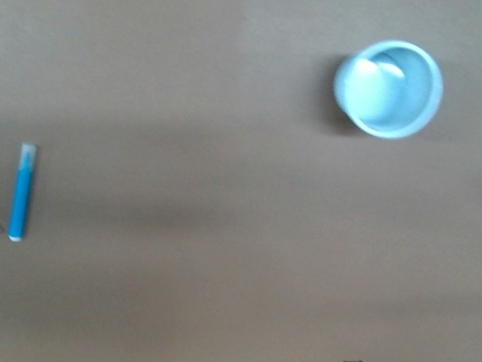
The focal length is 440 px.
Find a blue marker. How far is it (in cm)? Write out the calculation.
Location: (18, 220)
Opposite edges: (14, 241), (30, 143)
Span in the image = √((30 - 14)² + (241 - 143)²) = 99 px
Physical span ≈ 13.3 cm
Distance = focal length × physical span / span in the image = 440 × 13.3 / 99 = 59.1 cm
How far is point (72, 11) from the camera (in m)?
0.498
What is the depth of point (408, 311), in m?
0.589
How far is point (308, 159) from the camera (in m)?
0.535
